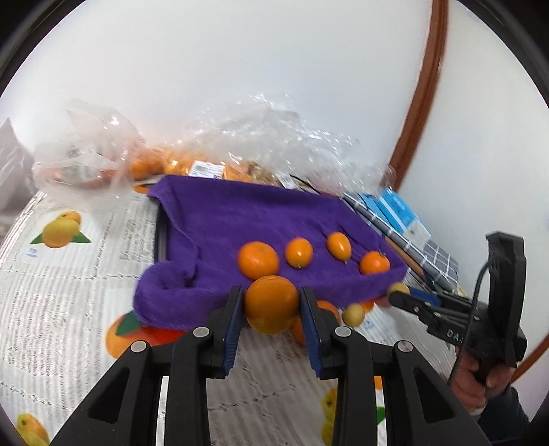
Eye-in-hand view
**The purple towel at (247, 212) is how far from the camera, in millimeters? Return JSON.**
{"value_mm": 316}

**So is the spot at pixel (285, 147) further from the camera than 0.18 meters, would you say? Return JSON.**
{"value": true}

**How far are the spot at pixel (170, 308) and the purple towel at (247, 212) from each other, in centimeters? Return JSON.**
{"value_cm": 21.1}

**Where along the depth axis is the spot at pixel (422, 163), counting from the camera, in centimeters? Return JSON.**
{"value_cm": 57.4}

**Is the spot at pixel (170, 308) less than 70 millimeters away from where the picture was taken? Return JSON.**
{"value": false}

